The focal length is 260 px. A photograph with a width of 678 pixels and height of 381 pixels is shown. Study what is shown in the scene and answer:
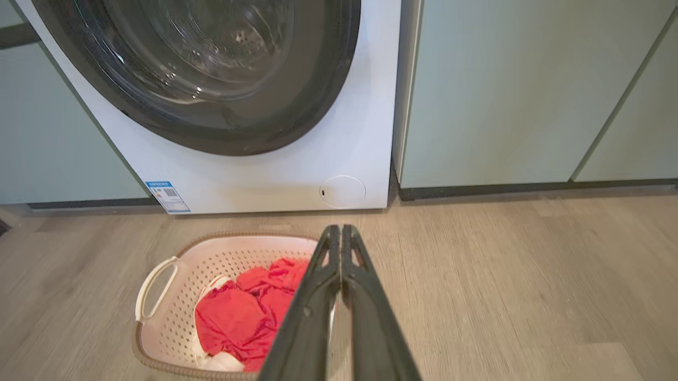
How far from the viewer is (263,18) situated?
408 mm

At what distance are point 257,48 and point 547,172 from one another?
0.69 m

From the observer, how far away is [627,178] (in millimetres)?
625

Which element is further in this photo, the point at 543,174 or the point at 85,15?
the point at 543,174

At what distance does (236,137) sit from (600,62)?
68.2cm

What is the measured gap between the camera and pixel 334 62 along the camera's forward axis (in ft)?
1.31

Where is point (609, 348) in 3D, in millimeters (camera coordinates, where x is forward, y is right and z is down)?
(426, 480, 280)

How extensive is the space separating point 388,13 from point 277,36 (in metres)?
0.18

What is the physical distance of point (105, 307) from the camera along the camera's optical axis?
566 millimetres

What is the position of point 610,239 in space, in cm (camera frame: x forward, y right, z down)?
(58.7, 64.7, 11.9)

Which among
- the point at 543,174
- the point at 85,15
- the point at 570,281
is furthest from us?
the point at 543,174

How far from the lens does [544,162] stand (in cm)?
59.0

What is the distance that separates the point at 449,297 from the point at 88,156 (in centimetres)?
87.7

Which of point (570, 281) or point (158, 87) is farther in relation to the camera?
point (570, 281)

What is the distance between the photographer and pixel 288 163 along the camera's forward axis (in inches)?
22.92

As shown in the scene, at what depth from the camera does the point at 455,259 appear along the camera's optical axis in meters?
0.59

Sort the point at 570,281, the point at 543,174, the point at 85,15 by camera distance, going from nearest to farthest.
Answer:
the point at 85,15 < the point at 570,281 < the point at 543,174

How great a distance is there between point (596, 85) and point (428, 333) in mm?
563

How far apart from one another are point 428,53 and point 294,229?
49.7 centimetres

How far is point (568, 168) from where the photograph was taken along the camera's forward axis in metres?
0.60

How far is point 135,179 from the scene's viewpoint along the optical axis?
0.66 metres

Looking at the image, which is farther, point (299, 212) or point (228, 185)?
point (299, 212)

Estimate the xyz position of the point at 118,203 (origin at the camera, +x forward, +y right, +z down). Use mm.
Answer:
(745, -637, 41)
